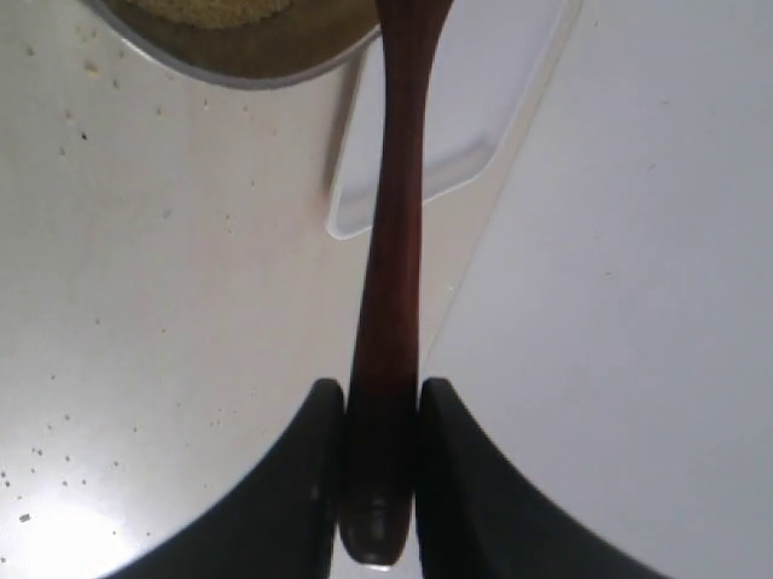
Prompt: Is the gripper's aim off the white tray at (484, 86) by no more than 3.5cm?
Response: nope

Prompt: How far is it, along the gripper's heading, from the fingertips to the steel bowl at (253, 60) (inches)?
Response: approx. 2.8in

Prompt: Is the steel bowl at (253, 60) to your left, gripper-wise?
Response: yep

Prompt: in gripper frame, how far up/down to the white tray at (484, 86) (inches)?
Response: up by 1.7in

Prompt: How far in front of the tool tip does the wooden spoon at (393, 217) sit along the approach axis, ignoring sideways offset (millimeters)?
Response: approx. 7mm

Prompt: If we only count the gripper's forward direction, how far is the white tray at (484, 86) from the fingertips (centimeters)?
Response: approx. 32.4cm

